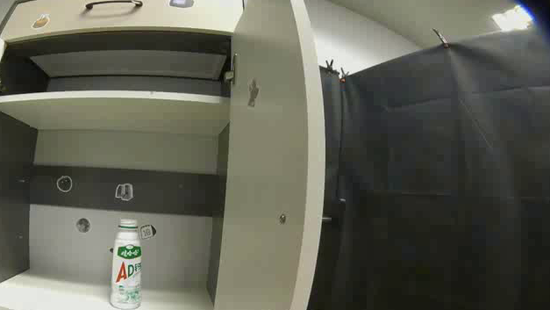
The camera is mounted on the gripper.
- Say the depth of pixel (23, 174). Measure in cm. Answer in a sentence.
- The depth is 47.2 cm.
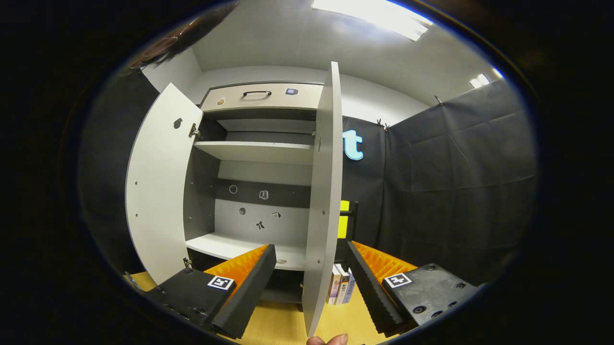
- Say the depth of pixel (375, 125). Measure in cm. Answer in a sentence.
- The depth is 125.1 cm.
